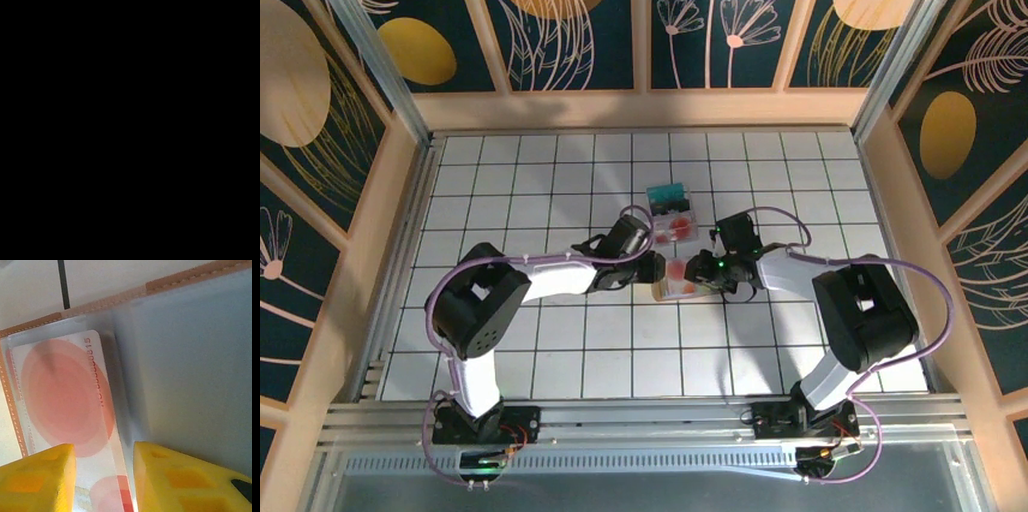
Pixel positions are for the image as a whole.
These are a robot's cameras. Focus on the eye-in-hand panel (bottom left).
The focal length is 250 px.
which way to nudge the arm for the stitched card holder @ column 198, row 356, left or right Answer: I'm going with right.
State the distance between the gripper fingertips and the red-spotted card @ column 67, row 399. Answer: Something like 3 cm.
